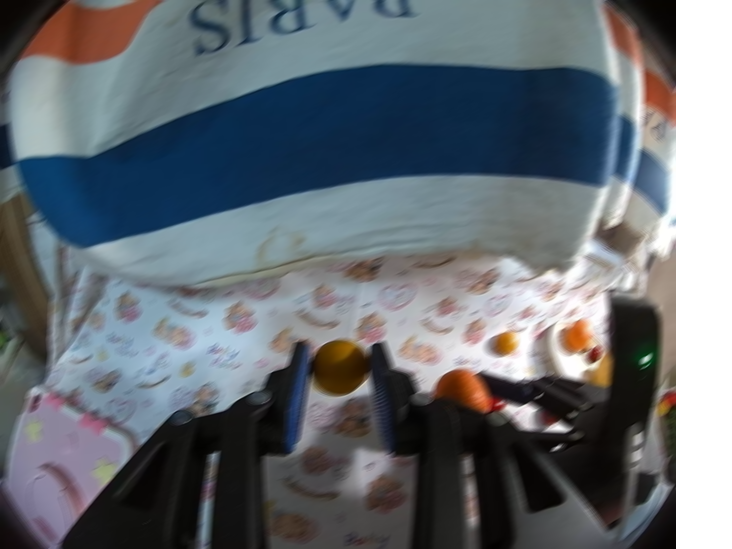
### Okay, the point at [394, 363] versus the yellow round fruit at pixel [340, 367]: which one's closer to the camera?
The yellow round fruit at pixel [340, 367].

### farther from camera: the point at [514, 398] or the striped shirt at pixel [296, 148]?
The point at [514, 398].

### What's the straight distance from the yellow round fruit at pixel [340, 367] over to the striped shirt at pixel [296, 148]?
0.111 meters.

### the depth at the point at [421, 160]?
0.120 meters.

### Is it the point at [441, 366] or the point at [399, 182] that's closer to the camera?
The point at [399, 182].

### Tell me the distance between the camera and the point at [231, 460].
0.050 meters.

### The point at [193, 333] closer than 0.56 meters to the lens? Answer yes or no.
Yes.

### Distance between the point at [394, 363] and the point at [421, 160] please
0.196 meters.

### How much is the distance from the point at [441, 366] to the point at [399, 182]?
0.206 meters.

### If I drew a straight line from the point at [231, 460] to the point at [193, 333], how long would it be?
0.220 meters.

